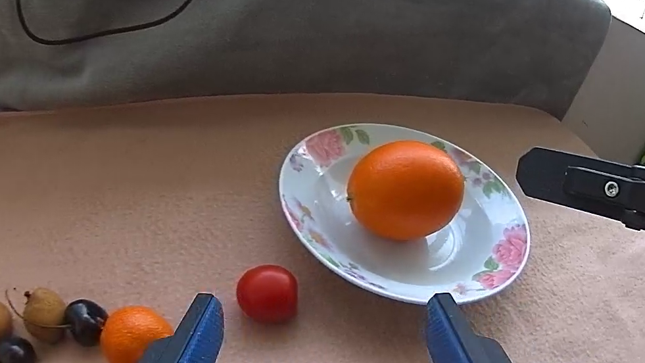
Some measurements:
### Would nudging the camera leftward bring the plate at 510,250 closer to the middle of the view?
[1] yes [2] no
2

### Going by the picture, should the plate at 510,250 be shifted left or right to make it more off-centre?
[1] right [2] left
1

